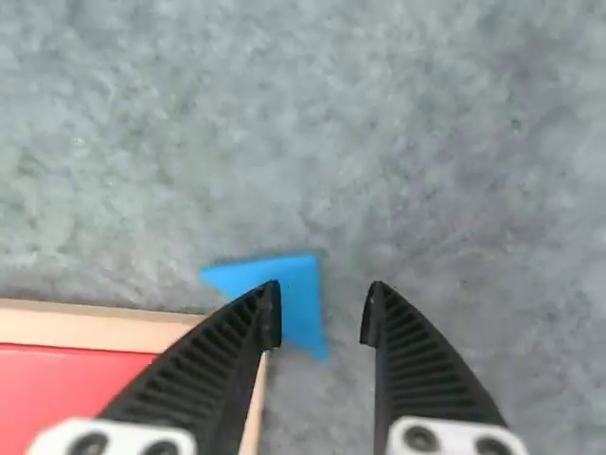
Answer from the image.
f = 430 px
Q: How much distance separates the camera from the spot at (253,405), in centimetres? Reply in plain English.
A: The distance from the camera to the spot at (253,405) is 13.7 centimetres.
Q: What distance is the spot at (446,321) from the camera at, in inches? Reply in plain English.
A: From where the picture was taken, the spot at (446,321) is about 5.9 inches away.
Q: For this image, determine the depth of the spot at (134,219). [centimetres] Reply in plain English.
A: The spot at (134,219) is at a depth of 13.1 centimetres.
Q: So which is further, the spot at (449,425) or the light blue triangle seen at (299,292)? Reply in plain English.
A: Of the pair the spot at (449,425) and the light blue triangle seen at (299,292), the one farther out is the light blue triangle seen at (299,292).
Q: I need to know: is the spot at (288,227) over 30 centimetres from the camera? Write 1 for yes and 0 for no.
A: 0
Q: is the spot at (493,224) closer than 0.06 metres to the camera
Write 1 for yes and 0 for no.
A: 0
